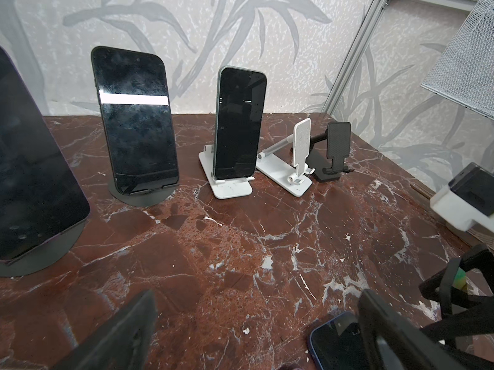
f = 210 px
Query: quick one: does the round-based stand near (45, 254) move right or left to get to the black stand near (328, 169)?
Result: Right.
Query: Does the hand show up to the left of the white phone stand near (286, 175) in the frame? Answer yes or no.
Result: Yes.
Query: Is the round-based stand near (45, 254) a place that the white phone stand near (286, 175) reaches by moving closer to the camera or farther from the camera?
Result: Closer.
